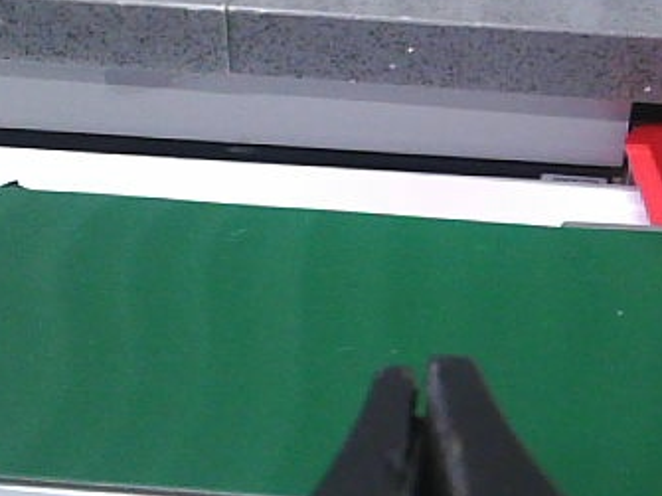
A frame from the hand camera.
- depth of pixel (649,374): 295 mm.
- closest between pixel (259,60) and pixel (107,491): Pixel (107,491).
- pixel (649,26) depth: 498 mm.
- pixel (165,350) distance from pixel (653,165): 308 mm.
